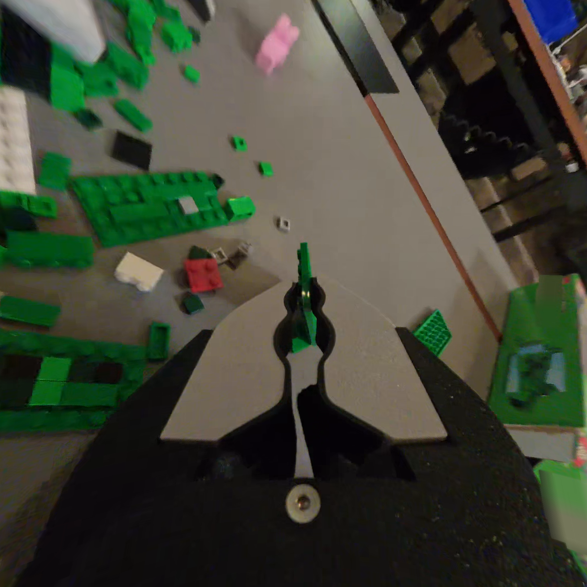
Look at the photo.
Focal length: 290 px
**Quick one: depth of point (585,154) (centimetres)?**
Point (585,154) lies at roughly 106.8cm from the camera.

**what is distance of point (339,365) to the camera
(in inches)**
The camera is separated from point (339,365) by 3.2in.

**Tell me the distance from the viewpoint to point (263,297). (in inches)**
Point (263,297) lies at roughly 4.4in from the camera.

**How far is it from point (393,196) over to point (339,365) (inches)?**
The straight-line distance between point (393,196) and point (339,365) is 10.6in.

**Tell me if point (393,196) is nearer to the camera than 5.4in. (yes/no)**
No

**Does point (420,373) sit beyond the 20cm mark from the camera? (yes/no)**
No

